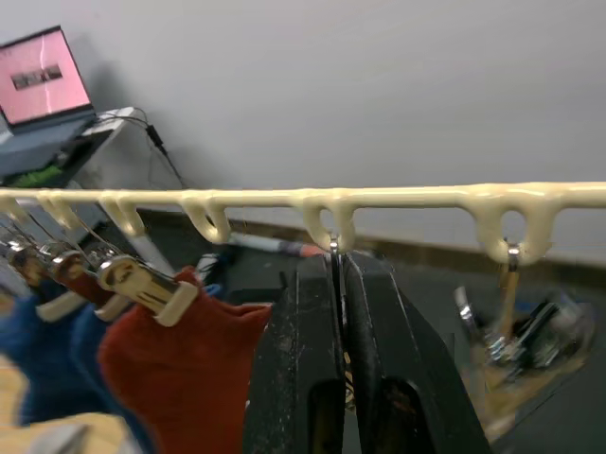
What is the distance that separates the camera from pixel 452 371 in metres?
0.063

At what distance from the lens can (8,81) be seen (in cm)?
107.2

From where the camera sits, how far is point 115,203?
14.9 centimetres

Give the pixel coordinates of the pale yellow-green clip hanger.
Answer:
(418, 197)

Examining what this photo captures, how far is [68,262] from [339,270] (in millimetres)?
121

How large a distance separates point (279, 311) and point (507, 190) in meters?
0.067

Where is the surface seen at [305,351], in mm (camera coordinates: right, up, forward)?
(0, -22, 63)

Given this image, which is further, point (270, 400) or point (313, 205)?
point (313, 205)

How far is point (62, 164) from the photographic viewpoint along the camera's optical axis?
86.8cm

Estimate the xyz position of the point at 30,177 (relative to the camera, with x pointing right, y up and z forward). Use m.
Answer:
(-0.668, 0.117, 0.894)

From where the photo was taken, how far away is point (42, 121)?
1.090 meters

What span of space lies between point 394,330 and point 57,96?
1.282 meters

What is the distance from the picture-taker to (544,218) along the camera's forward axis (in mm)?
95

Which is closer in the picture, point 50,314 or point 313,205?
point 313,205

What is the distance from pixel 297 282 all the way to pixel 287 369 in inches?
0.91

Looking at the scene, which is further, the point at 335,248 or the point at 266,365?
the point at 335,248

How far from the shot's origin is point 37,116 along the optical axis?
1090 mm

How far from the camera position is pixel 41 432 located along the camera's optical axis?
0.347 meters
